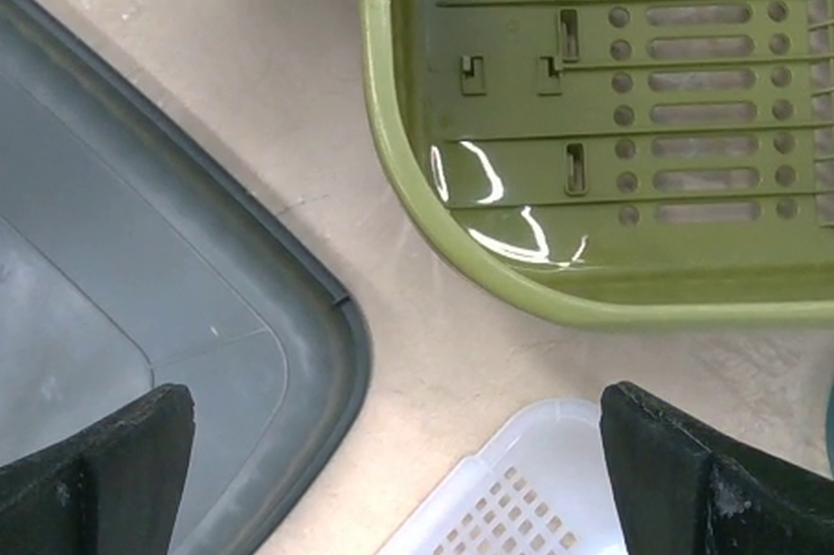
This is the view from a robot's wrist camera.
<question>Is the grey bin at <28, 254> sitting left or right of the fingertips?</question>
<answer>It's left for the grey bin at <28, 254>.</answer>
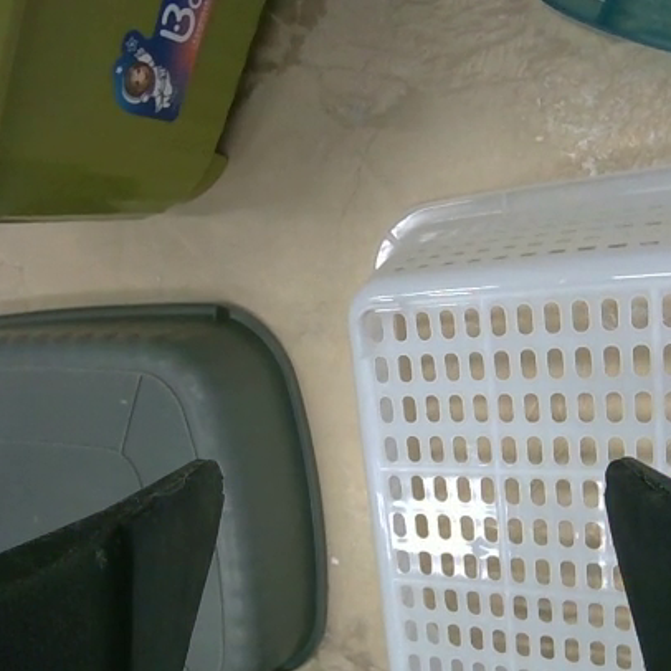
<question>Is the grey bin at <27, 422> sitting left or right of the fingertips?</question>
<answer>It's left for the grey bin at <27, 422>.</answer>
